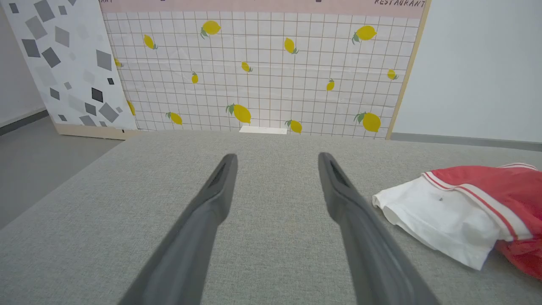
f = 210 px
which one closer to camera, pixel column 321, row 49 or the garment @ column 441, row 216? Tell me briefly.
The garment @ column 441, row 216 is the nearer one.
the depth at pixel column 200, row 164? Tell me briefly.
346 mm.
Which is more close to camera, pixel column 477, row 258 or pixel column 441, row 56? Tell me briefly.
Pixel column 477, row 258, by the look of it.
